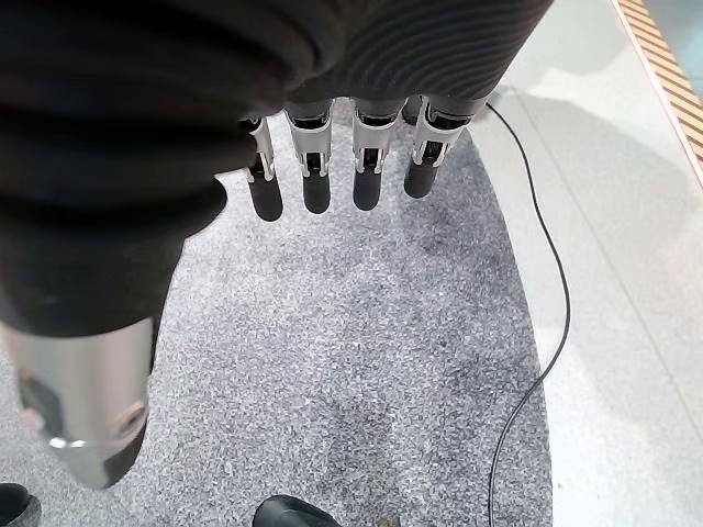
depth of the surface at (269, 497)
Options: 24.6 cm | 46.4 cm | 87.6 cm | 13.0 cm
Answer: 46.4 cm
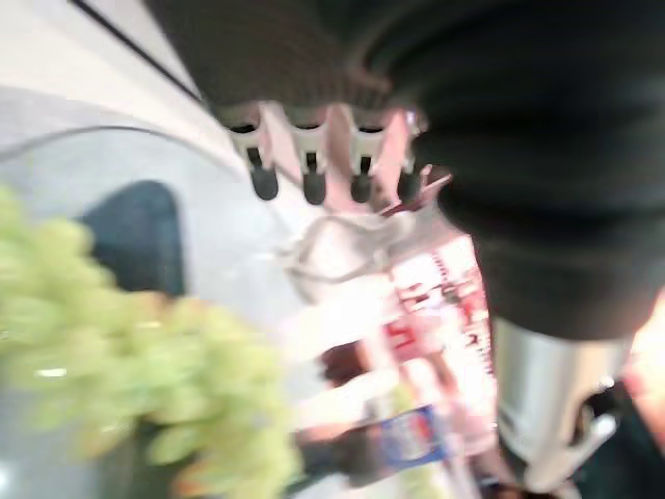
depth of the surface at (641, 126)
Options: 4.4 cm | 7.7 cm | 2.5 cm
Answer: 4.4 cm
